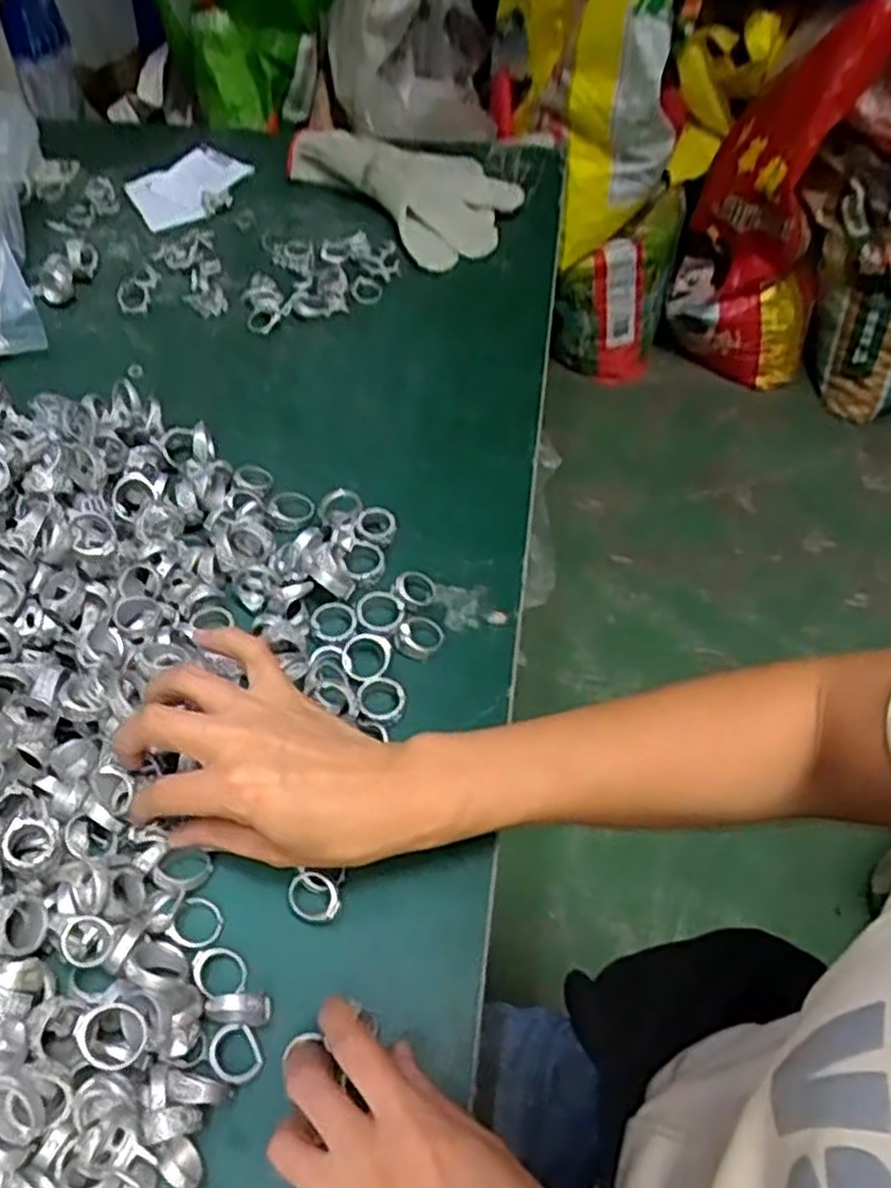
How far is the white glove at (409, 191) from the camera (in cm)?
68.1
